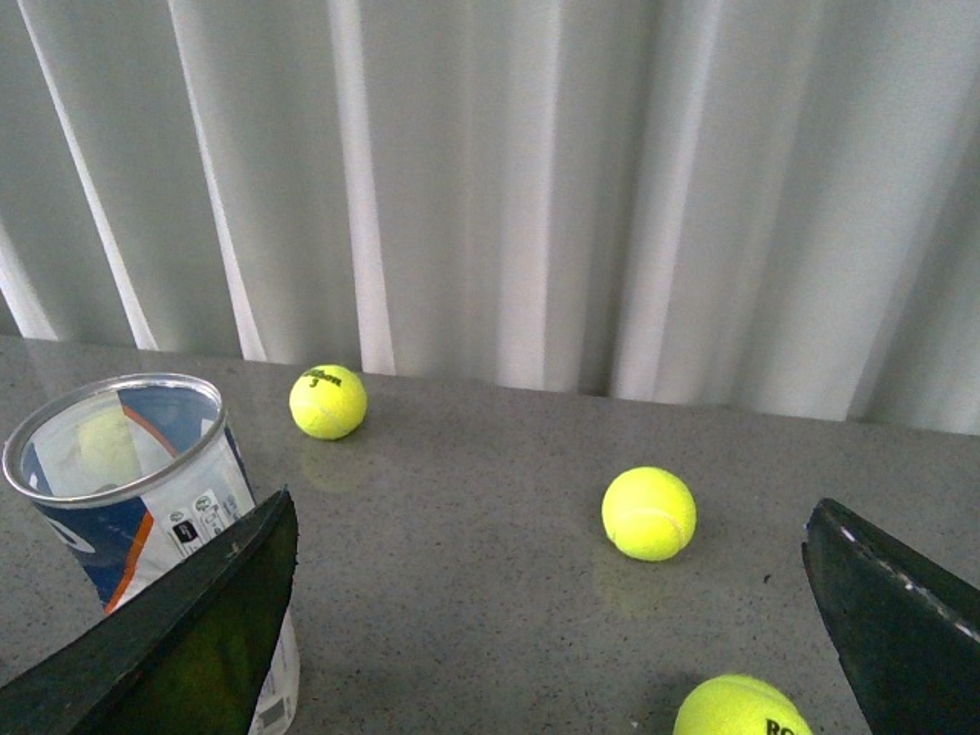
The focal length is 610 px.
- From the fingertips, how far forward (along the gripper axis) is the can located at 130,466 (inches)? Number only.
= 5.1
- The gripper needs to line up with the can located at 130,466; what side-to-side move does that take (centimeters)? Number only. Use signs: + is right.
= -16.3
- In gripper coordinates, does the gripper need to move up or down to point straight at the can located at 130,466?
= down
